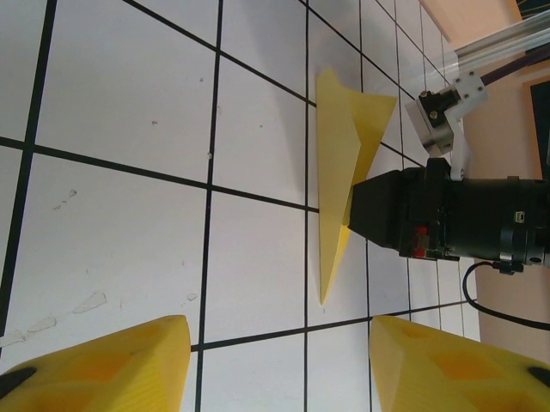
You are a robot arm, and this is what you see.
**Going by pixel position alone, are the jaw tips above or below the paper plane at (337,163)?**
below

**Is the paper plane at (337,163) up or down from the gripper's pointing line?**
down

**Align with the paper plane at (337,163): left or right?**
right

